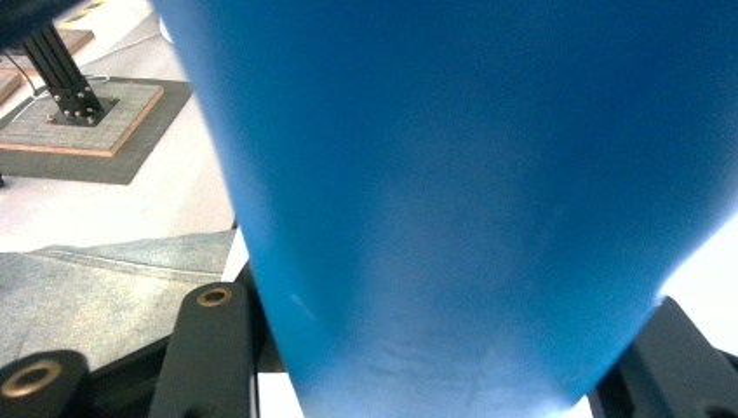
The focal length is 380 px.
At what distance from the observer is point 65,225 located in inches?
40.88

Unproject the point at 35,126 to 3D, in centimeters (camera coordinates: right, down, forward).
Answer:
(-112.9, -27.9, 127.4)

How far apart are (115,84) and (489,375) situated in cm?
182.4

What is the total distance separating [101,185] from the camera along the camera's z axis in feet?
3.76

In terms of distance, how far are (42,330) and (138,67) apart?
5.594 feet

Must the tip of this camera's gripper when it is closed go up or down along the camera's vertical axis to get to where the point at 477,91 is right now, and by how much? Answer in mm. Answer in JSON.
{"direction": "up", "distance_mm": 18}

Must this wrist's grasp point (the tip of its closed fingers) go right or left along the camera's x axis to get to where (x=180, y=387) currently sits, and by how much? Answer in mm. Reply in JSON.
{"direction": "left", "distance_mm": 37}

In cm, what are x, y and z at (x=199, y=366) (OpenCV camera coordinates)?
(-2.7, 2.6, 6.1)

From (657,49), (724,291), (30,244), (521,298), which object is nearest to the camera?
(657,49)

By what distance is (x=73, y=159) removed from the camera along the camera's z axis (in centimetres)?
121.3

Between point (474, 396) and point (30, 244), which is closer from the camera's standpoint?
point (474, 396)

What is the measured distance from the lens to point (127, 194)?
3.705 ft

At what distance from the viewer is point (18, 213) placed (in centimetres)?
105.2

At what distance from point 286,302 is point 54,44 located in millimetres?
1498

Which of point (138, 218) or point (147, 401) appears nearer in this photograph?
point (147, 401)

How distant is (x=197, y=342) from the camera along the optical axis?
2.60 inches

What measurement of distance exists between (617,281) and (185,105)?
1.64 metres

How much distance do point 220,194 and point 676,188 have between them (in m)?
1.20

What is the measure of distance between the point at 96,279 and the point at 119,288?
21 mm

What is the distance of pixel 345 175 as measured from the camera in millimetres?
43

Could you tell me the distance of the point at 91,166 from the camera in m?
1.20

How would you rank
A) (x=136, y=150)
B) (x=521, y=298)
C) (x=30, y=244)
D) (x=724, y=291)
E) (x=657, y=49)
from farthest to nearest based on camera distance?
(x=136, y=150), (x=30, y=244), (x=724, y=291), (x=521, y=298), (x=657, y=49)

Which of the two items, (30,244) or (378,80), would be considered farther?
(30,244)

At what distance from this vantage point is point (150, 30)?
1.88 meters

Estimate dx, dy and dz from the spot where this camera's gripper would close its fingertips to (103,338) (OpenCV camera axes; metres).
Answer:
(-0.216, 0.095, 0.181)

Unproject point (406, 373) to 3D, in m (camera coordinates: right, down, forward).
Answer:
(0.007, 0.029, 0.066)

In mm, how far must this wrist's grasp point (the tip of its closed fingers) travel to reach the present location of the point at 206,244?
295
